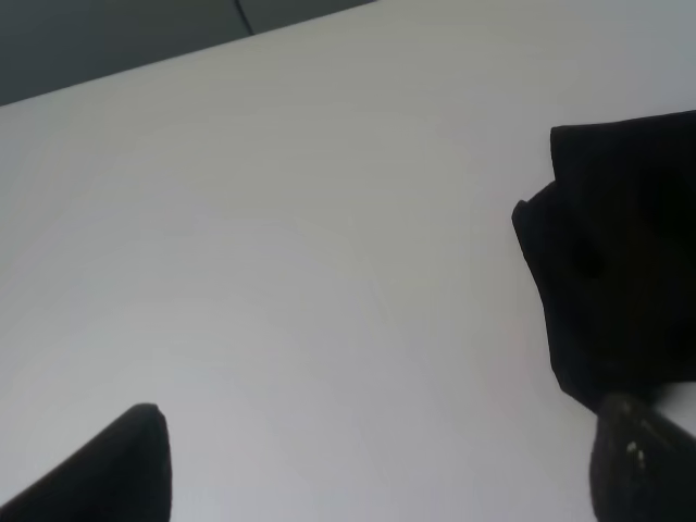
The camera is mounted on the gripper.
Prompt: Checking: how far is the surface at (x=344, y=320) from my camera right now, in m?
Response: 0.468 m.

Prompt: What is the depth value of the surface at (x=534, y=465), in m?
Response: 0.422 m.

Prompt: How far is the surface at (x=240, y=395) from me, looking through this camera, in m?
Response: 0.464 m.

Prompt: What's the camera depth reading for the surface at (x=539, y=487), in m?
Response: 0.417 m.

